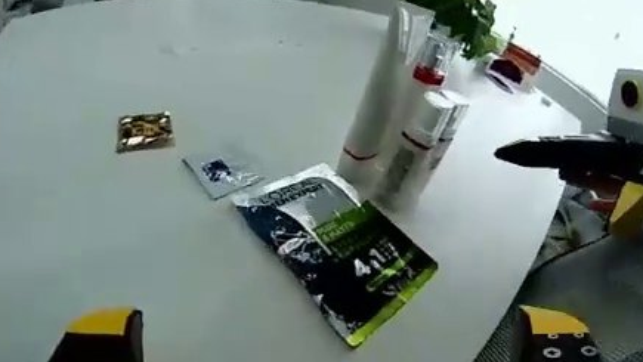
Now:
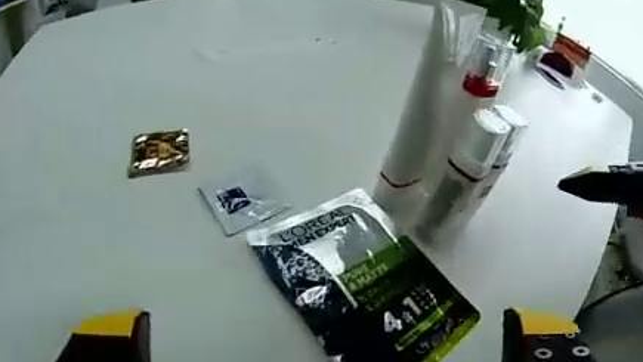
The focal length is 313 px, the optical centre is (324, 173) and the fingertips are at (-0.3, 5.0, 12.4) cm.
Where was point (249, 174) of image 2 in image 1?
[228, 150]
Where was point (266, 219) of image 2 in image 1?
[247, 186]
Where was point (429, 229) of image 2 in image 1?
[388, 195]
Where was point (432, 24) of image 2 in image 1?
[388, 27]
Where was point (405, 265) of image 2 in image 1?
[369, 223]
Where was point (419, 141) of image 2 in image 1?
[377, 117]
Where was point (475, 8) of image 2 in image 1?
[427, 10]
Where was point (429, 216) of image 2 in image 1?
[387, 185]
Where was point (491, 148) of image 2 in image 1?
[437, 121]
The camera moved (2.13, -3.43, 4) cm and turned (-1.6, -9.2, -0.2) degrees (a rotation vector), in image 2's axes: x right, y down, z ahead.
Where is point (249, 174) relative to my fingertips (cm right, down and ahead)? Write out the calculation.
In image 1: (228, 150)
Lens distortion: too large to triangulate
Estimated depth ≈ 28.9 cm
Right of the camera ≈ -7.1 cm
Down from the camera ≈ 0.2 cm
Offset = (right, down, depth) − fingertips = (-7.1, 0.2, 28.9) − (-0.3, 5.0, 12.4) = (-6.8, -4.8, 16.5) cm
Would the fingertips close on that exact spot? no
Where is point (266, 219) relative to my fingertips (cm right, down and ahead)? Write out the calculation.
In image 1: (247, 186)
Lens distortion: small
Without the rotation = (247, 186) rotated by (1.6, 9.2, 0.2) degrees = (299, 177)
Disparity in y = 177 − 219 = -42 px
Pixels from centre = 177 − 173 = 4 px
Depth = (focal length × move down − pixels from centre × move ahead) ÷ disparity = (313 × (-3.43) − 4 × 4) ÷ (-42) = (-1073.59 − 16) ÷ (-42) = -1089.59 ÷ (-42) = 25.9 cm
Right of the camera = (x − centre x) × depth ÷ focal length = (266 − 324) × 25.9 ÷ 313 = -4.8 cm
Down from the camera = (y − centre y) × depth ÷ focal length = (219 − 173) × 25.9 ÷ 313 = 3.8 cm
Offset = (right, down, depth) − fingertips = (-4.8, 3.8, 25.9) − (-0.3, 5.0, 12.4) = (-4.5, -1.2, 13.5) cm
Would the fingertips close on that exact spot? no
